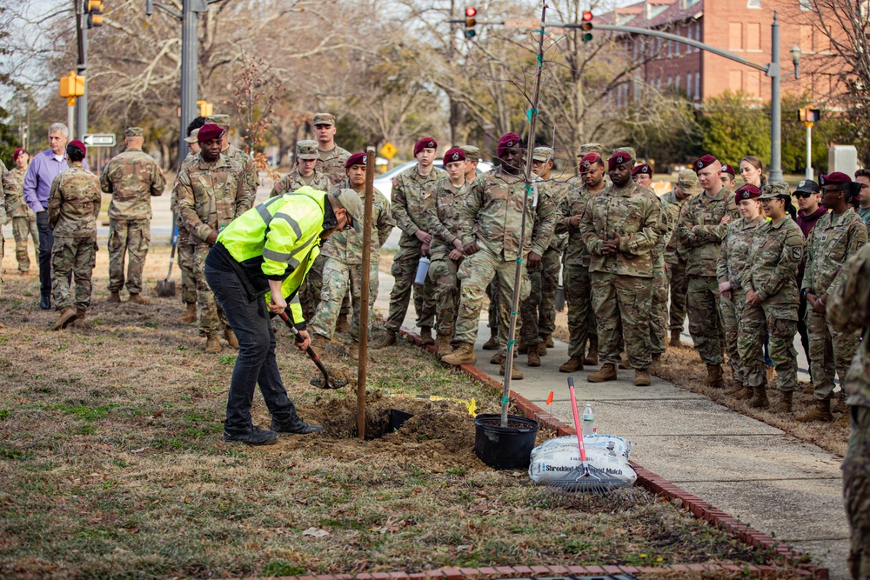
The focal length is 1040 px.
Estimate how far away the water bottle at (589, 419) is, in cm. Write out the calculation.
Opposite edges: (587, 403), (589, 435)
Real size ≈ 23.8 cm
Size in pixels = √((589 - 587)² + (435 - 403)²) = 32 px
Depth = focal length × real size / size in pixels = 1040 × 23.8 / 32 = 773.5 cm
